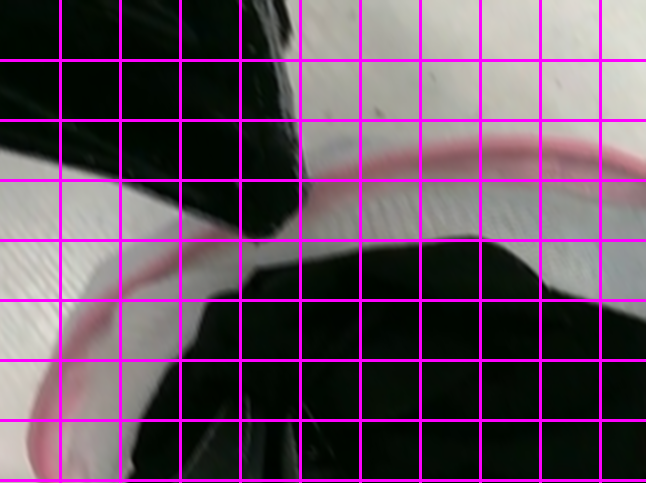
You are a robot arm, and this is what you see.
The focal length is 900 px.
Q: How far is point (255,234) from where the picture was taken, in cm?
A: 14.4
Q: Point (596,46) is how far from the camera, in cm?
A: 28.3
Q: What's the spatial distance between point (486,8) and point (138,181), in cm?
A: 18.5
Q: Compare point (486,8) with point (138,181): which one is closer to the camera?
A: point (138,181)
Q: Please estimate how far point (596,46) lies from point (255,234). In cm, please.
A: 17.8
